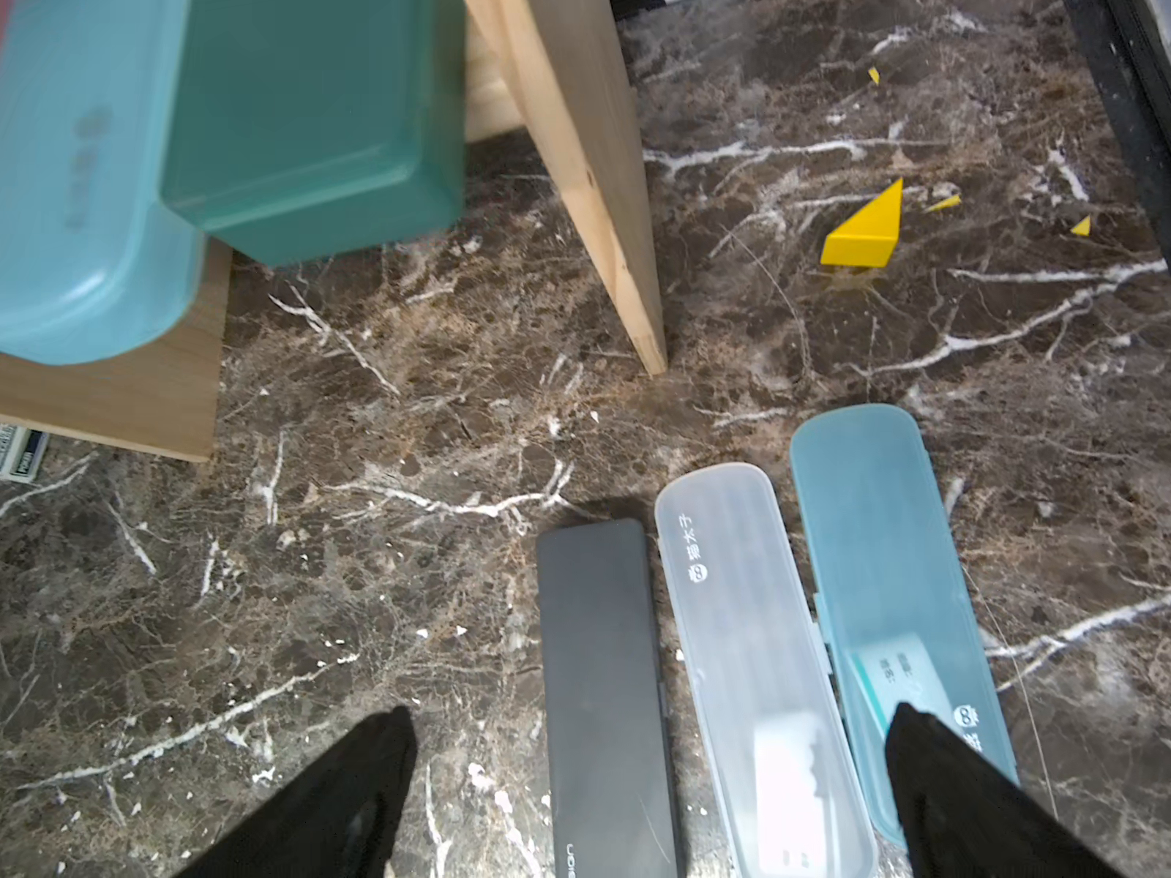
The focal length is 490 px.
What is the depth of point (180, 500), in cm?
40.5
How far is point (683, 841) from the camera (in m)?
0.283
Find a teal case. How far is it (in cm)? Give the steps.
Position in the image: (896, 617)
Edge pixels: (824, 639), (970, 600)
Size in pixels = sqrt((970 - 824)^2 + (639 - 600)^2) = 151 px
Actual size ≈ 7.9 cm
Distance = focal length * actual size / size in pixels = 490 * 7.9 / 151 = 25.6 cm
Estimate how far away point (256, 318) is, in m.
0.430
